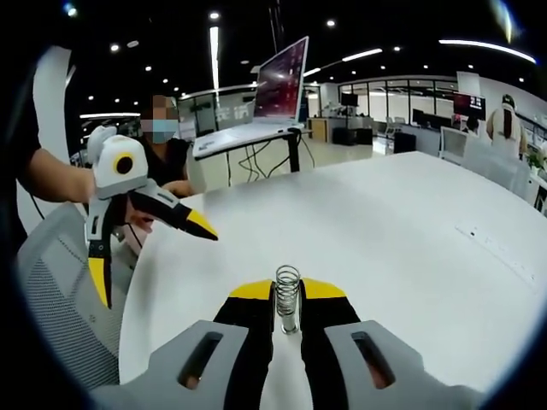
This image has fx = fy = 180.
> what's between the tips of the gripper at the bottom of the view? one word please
spring
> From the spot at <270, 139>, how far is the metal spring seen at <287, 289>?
349 millimeters
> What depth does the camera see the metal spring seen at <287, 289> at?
112 millimeters
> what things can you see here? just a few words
white table, laptop, spring, two grippers, mesh chair, people
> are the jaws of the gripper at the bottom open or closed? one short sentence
they're mostly closed, with just a narrow gap between the tips.
